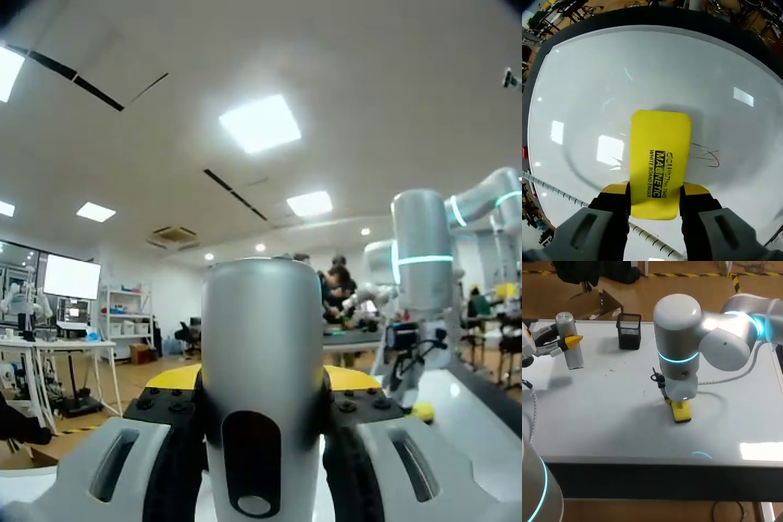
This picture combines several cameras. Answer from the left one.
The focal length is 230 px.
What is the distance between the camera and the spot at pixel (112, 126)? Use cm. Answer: That's 159.1 centimeters.
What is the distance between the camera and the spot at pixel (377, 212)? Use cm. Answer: That's 369.6 centimeters.
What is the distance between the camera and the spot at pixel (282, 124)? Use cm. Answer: That's 179.0 centimeters.
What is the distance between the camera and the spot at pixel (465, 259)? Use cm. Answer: That's 336.9 centimeters.
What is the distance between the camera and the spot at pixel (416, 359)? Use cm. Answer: That's 26.0 centimeters.
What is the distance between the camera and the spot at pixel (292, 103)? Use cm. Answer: That's 166.0 centimeters.
